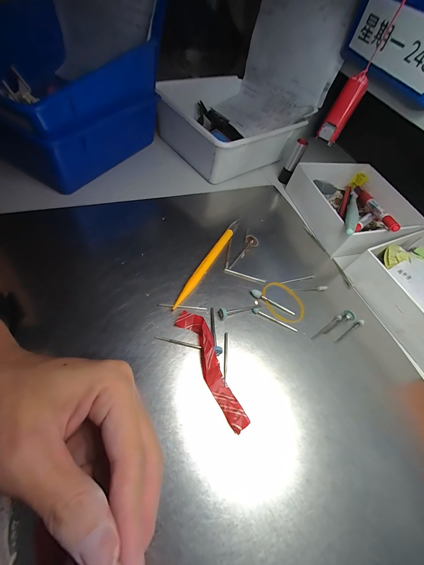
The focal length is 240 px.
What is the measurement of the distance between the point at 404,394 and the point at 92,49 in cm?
52.7

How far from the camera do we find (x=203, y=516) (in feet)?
0.476

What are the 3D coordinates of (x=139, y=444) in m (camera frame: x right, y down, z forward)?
(-0.034, 0.077, 0.115)

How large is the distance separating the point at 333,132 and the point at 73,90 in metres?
0.215

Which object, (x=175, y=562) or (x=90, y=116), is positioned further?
(x=90, y=116)

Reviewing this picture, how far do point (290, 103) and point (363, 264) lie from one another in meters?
0.262

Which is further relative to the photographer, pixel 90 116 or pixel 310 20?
pixel 310 20

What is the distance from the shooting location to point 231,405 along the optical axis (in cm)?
17.7

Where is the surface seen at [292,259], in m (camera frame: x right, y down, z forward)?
(0.107, -0.031, 0.322)

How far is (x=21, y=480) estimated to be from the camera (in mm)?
92

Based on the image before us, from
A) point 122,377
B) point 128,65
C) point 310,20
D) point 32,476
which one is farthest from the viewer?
point 310,20

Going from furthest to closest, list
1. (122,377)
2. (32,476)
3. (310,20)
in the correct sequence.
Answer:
(310,20), (122,377), (32,476)

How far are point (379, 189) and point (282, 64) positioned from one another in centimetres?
22.8

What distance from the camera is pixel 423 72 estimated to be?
0.696 feet

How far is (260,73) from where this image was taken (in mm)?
371

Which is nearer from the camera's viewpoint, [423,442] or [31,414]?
[31,414]

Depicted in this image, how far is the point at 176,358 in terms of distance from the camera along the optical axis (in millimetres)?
190

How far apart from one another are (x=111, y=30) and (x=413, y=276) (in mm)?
397

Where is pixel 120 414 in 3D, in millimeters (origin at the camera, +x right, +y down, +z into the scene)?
(-44, 64, 116)

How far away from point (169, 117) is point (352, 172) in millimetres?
279

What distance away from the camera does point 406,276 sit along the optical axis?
240 mm

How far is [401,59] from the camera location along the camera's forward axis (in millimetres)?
225

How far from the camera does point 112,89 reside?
22.4 centimetres
